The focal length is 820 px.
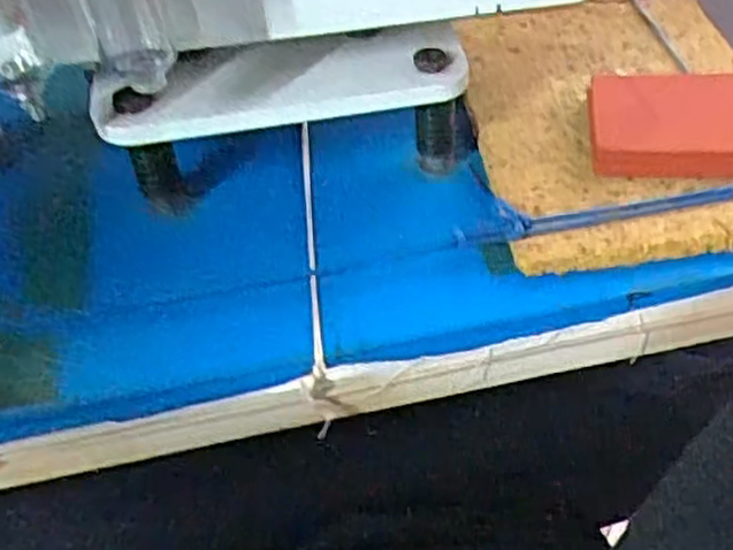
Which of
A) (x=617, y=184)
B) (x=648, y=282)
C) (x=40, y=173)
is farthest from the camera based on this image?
(x=40, y=173)

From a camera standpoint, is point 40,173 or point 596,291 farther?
point 40,173

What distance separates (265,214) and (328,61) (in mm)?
87

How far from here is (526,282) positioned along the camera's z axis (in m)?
0.422

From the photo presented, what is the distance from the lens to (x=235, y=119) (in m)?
0.441

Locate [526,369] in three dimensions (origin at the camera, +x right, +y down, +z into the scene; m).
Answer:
(0.086, 0.051, 0.433)

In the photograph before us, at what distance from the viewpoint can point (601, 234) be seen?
423 mm

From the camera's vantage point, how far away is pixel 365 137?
45.5cm

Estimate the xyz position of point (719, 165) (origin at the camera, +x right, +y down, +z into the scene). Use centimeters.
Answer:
(19.8, -6.2, 44.0)

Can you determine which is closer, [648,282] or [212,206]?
[648,282]

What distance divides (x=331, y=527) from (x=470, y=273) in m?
0.184

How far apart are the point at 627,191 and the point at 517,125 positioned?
0.087 m

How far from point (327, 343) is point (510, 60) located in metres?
0.263

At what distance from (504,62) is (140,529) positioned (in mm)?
370

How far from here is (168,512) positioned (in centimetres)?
48.7

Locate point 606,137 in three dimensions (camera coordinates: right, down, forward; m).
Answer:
(0.141, -0.081, 0.469)

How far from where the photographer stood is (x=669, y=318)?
42.1 centimetres

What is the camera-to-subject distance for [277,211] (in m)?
0.455

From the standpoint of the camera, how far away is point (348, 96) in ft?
1.441

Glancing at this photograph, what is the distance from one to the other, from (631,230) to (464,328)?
0.105 m

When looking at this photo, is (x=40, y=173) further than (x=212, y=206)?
Yes

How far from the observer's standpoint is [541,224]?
431mm

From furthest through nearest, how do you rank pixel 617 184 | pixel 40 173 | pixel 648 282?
1. pixel 40 173
2. pixel 617 184
3. pixel 648 282
